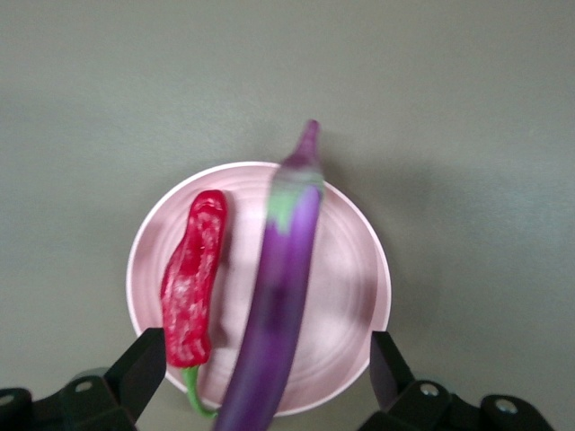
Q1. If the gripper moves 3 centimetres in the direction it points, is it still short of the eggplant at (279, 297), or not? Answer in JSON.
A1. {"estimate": true}

